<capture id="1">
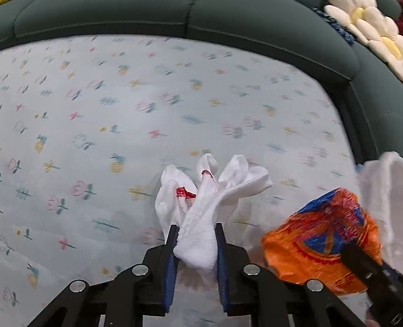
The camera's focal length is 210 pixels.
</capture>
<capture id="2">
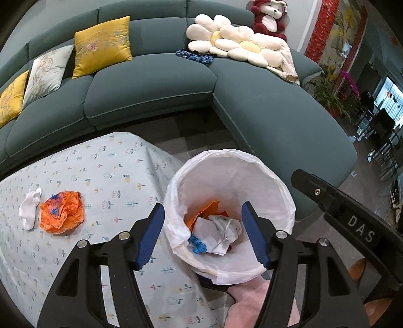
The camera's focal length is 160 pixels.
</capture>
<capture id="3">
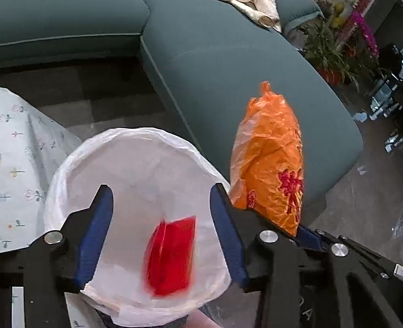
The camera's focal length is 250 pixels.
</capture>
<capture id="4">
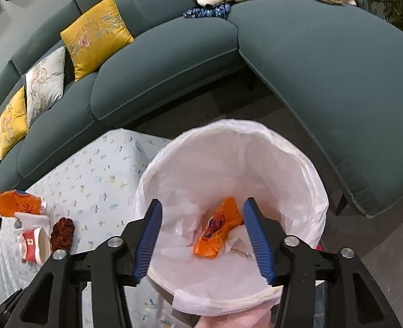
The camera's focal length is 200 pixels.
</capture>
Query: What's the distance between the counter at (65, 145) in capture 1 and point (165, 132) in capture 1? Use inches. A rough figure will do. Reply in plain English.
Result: The distance separating the counter at (65, 145) in capture 1 and point (165, 132) in capture 1 is roughly 4 inches.
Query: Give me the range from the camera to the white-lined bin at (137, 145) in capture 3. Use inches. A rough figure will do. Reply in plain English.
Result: The z-distance from the camera to the white-lined bin at (137, 145) in capture 3 is 14 inches.
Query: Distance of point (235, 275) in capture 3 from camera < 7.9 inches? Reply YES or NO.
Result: YES
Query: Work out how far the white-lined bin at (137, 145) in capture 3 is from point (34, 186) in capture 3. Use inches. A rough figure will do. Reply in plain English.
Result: A string stretched from the white-lined bin at (137, 145) in capture 3 to point (34, 186) in capture 3 would measure 6 inches.
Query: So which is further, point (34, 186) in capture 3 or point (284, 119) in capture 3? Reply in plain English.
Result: In terms of distance to the camera, between point (34, 186) in capture 3 and point (284, 119) in capture 3 the larger belongs to point (34, 186) in capture 3.
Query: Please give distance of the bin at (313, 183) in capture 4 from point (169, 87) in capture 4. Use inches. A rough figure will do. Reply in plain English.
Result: distance from the bin at (313, 183) in capture 4 to point (169, 87) in capture 4 is roughly 27 inches
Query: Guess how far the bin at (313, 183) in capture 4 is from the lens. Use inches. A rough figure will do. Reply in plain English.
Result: The picture puts the bin at (313, 183) in capture 4 at a depth of 8 inches.
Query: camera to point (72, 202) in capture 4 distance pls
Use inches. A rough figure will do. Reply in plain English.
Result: The z-distance from the camera to point (72, 202) in capture 4 is 14 inches.
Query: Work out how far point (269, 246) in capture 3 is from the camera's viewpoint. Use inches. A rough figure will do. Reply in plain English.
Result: From where the picture was taken, point (269, 246) in capture 3 is about 3 inches away.
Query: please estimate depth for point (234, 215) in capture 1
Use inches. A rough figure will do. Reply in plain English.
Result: The camera is separated from point (234, 215) in capture 1 by 7 inches.
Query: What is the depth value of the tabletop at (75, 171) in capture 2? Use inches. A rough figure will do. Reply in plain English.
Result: Seen from the camera, the tabletop at (75, 171) in capture 2 lies at a depth of 11 inches.
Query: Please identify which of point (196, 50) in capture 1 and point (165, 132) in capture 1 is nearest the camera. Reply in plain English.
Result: For point (196, 50) in capture 1 versus point (165, 132) in capture 1, closer to the camera is point (165, 132) in capture 1.
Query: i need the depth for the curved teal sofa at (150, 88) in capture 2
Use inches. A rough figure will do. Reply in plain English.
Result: The curved teal sofa at (150, 88) in capture 2 sits 25 inches from the camera.
